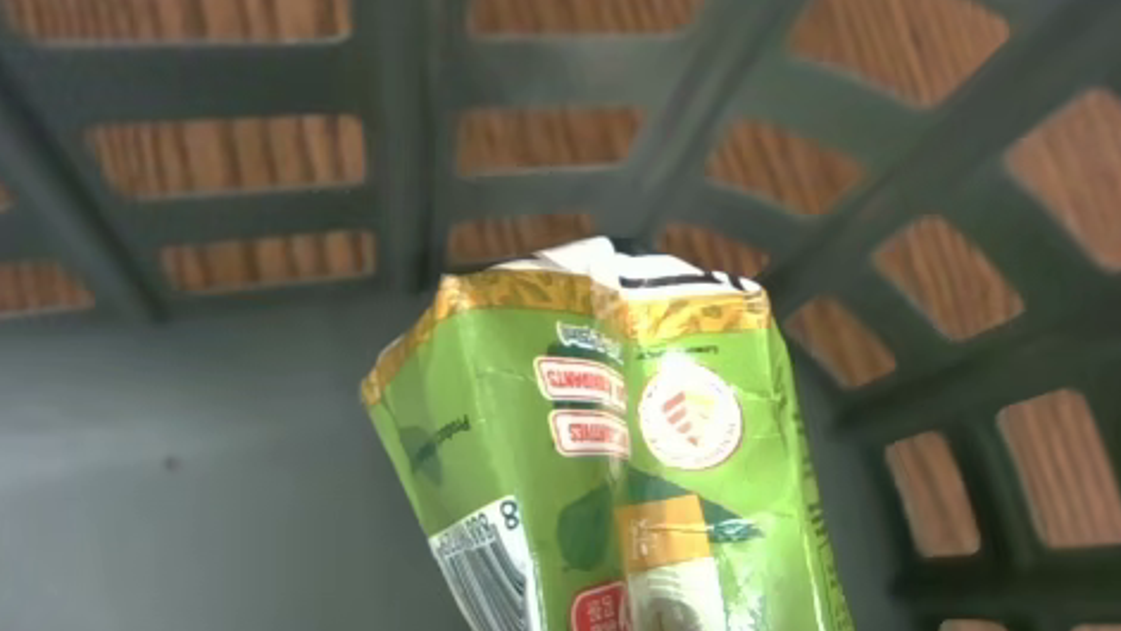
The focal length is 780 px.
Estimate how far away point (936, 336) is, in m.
0.11
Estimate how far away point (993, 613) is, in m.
0.11
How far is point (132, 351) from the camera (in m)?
0.12
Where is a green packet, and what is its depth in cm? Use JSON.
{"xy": [581, 394], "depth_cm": 8.1}
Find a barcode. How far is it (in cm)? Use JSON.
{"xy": [486, 582], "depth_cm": 8.2}
